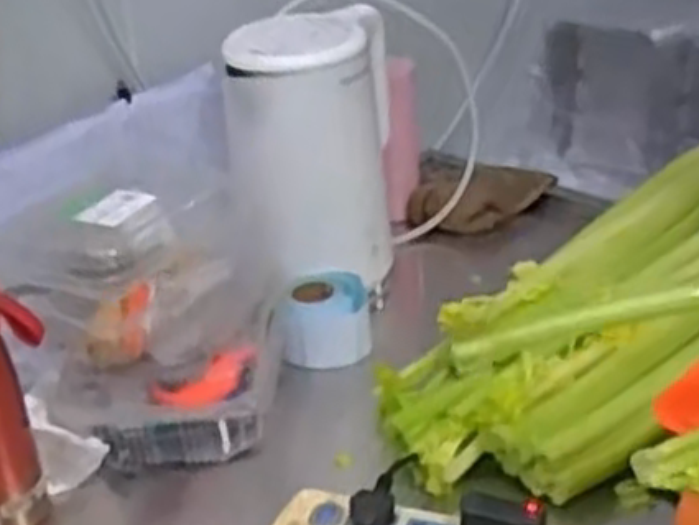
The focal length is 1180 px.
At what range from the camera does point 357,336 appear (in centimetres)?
100.6

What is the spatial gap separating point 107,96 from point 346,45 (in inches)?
8.19

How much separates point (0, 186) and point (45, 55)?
11.2cm

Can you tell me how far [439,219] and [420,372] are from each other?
11.46 inches

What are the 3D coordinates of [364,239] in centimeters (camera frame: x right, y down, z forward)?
(1.3, -2.1, 107.9)

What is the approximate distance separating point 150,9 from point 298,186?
0.661 ft

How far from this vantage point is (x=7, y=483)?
33.57 inches

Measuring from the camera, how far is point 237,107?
3.352 ft

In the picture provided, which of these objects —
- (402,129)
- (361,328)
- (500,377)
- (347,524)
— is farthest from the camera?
(402,129)

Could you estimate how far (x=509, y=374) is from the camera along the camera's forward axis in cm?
89.2

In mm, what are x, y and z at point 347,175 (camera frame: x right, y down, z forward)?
(-2, -77, 1041)

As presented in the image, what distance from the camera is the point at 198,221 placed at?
1.01 metres

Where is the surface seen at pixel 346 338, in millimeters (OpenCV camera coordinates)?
(-3, 65, 1005)

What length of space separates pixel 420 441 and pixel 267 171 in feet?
0.93

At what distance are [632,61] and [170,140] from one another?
0.61 metres

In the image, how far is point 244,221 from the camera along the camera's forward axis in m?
1.04

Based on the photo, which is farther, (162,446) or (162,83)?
(162,83)

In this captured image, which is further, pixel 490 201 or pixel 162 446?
pixel 490 201

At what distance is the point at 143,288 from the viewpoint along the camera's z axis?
0.90 metres

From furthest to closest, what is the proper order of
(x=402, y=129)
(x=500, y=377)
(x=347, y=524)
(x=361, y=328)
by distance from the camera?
(x=402, y=129)
(x=361, y=328)
(x=500, y=377)
(x=347, y=524)

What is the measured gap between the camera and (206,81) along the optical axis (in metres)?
1.07

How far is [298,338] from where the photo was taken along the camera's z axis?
3.307 ft

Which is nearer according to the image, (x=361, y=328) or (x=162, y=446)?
(x=162, y=446)
